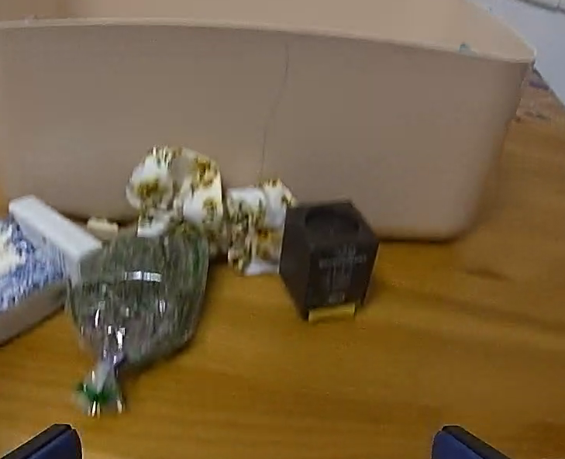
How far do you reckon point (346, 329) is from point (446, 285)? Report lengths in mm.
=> It comes to 68 mm.
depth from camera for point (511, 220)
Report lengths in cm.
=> It's about 35.7 cm away.
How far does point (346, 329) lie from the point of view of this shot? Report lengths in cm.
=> Roughly 26.0 cm.
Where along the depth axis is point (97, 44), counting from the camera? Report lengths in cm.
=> Roughly 23.2 cm from the viewpoint.
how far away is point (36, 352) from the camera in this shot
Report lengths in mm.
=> 229 mm.
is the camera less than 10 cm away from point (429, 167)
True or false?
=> false
